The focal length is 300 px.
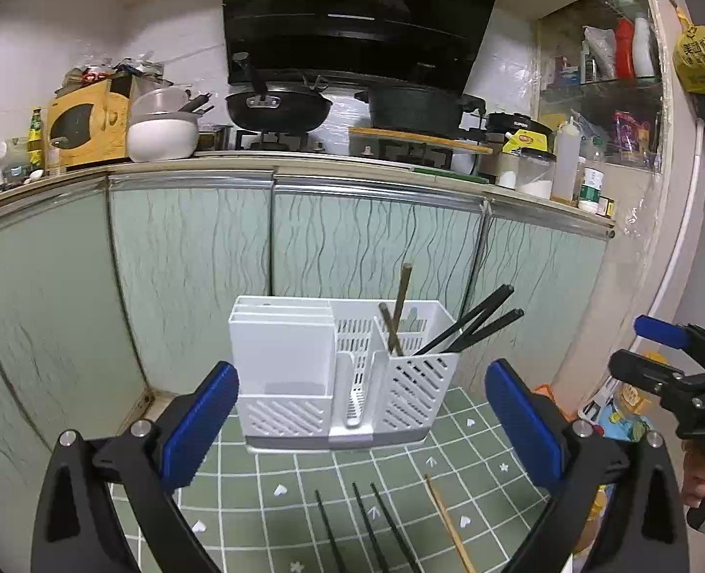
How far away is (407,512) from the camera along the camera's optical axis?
27.2cm

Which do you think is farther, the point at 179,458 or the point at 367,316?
the point at 367,316

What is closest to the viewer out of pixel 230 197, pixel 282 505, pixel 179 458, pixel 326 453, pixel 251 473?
pixel 179 458

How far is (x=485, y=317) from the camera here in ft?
0.905

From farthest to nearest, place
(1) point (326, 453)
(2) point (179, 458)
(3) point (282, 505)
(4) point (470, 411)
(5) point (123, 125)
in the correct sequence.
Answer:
(5) point (123, 125), (4) point (470, 411), (1) point (326, 453), (3) point (282, 505), (2) point (179, 458)

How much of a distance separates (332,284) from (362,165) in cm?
26.1

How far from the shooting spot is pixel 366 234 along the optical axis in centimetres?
62.0

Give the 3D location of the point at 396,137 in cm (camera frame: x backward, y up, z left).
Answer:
(-71.1, 38.5, -11.2)

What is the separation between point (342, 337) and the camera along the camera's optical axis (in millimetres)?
365

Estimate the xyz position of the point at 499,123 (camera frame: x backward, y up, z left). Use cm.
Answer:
(-82.6, 54.8, -49.2)

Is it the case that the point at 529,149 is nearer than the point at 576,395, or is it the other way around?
the point at 529,149

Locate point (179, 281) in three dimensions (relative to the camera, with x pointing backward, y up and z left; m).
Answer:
(-0.650, 0.012, 0.421)

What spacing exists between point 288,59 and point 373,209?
2.472 ft

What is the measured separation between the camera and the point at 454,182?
0.577 m

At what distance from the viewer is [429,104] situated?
2.300ft

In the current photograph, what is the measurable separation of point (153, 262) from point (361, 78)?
0.921 meters

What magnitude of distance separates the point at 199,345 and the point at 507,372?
796mm

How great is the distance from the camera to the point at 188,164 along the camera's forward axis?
542mm

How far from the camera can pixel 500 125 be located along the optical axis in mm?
825

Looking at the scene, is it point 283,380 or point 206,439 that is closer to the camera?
point 206,439

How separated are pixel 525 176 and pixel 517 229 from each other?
171 millimetres

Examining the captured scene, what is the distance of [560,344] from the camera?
754 mm

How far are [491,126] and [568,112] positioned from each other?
14.08 inches
